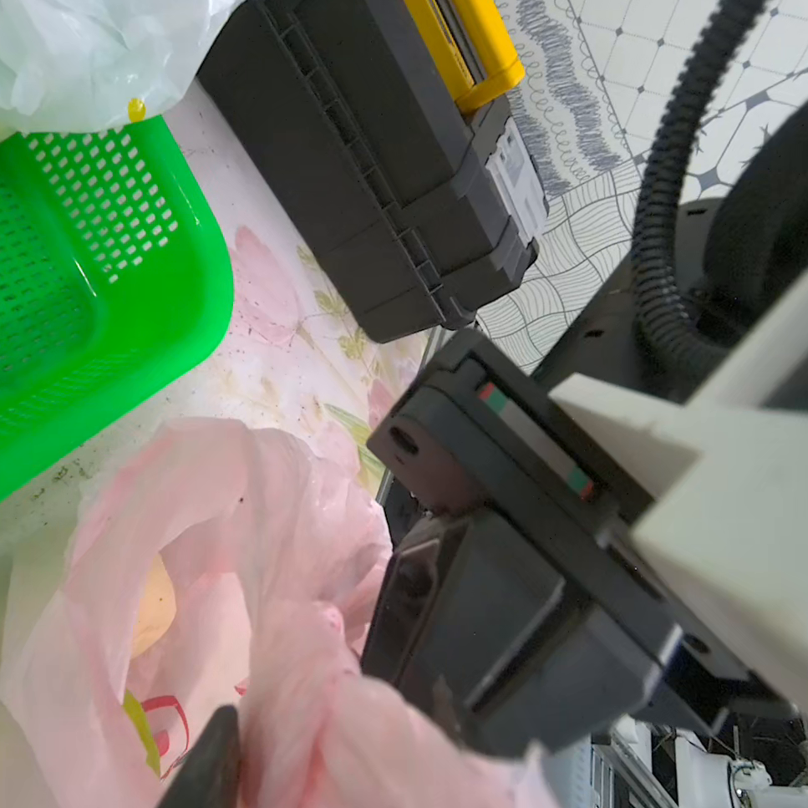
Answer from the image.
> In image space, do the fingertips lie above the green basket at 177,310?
no
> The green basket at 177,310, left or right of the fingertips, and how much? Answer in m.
left: 0.100
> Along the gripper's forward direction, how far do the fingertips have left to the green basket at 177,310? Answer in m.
0.271
